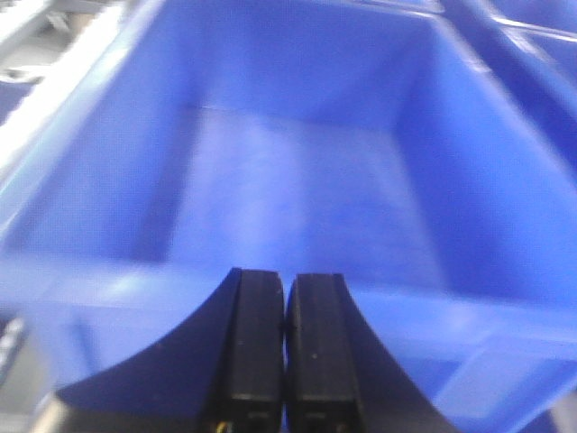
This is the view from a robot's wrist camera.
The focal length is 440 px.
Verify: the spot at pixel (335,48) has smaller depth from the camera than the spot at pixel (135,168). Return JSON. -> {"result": false}
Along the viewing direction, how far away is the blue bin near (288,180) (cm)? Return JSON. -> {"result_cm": 53.6}
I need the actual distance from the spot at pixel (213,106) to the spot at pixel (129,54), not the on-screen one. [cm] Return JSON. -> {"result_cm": 26.5}
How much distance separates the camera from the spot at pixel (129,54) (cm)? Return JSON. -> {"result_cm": 36.7}
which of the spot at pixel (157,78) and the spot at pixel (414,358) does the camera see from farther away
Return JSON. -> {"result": "spot at pixel (157,78)"}
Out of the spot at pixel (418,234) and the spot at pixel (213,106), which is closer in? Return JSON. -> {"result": "spot at pixel (418,234)"}
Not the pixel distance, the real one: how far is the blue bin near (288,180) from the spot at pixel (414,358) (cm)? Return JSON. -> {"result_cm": 32.9}
